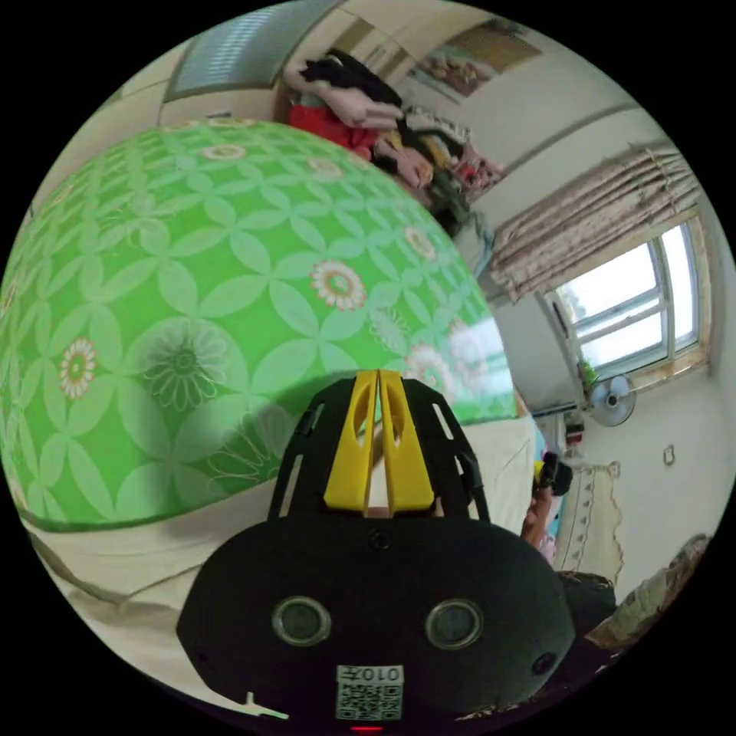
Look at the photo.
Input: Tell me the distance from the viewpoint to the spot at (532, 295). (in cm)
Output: About 162.4 centimetres
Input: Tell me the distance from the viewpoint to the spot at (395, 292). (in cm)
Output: About 30.5 centimetres
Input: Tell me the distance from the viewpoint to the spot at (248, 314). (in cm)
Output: About 18.3 centimetres
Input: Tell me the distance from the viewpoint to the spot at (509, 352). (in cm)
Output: About 213.2 centimetres
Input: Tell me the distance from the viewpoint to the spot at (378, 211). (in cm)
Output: About 35.1 centimetres
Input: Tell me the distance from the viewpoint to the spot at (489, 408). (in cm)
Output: About 38.0 centimetres
